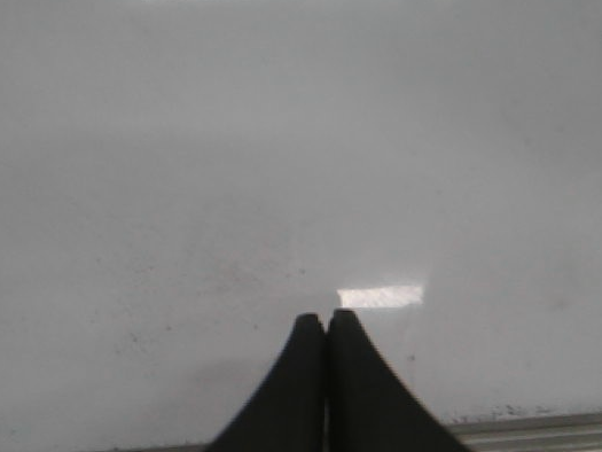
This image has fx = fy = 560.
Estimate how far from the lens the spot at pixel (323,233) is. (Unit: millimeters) 154mm
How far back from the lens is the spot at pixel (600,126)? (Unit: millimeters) 155mm
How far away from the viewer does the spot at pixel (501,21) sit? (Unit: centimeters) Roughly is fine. 16cm
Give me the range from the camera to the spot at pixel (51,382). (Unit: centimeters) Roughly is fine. 15cm
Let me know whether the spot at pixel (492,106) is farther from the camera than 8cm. yes
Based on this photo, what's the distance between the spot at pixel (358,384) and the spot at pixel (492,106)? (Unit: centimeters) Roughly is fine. 10cm
